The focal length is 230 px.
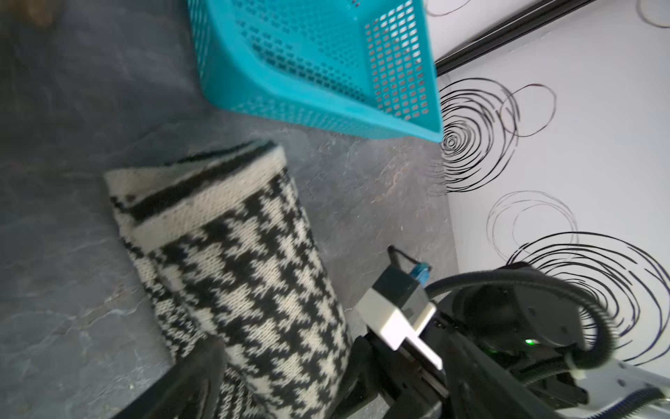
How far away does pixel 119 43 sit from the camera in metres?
0.16

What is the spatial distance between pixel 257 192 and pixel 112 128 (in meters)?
0.11

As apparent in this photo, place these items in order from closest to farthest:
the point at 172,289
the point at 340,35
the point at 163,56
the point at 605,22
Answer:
the point at 172,289
the point at 163,56
the point at 340,35
the point at 605,22

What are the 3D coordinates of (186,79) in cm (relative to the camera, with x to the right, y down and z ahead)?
(-11.9, -10.0, 19.0)

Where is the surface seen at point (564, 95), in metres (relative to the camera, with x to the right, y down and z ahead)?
(0.569, -0.267, 0.574)

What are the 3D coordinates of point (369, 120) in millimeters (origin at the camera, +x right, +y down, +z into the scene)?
(33, -77, 213)

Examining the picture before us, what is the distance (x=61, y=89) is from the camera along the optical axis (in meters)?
0.14

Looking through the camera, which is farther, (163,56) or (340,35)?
(340,35)

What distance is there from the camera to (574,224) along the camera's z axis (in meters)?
0.57

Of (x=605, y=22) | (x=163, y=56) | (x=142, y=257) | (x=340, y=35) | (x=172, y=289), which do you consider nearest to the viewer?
(x=172, y=289)

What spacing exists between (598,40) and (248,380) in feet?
2.94

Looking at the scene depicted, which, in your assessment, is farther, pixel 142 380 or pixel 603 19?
pixel 603 19

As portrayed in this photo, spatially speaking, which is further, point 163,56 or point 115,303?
point 163,56

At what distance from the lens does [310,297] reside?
16.4cm

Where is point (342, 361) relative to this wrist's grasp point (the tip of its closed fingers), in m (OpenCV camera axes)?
(0.007, 0.062, 0.091)

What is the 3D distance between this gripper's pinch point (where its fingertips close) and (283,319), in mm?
64

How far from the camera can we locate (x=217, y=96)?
18.6 cm

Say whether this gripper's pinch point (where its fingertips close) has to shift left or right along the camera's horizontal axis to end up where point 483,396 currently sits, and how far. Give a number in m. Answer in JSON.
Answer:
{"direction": "right", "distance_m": 0.046}

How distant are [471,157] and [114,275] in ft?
2.67

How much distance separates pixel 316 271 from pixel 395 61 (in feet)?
1.16

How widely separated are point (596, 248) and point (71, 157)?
890mm

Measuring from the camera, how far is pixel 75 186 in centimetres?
13.8

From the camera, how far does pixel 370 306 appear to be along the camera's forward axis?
17.4 centimetres

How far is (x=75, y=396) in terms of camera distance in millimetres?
130

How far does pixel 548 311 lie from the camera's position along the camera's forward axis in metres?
0.19

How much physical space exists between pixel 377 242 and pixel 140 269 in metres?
0.30

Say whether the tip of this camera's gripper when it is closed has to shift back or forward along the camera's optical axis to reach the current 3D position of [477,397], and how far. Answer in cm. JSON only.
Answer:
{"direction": "back", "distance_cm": 2.0}
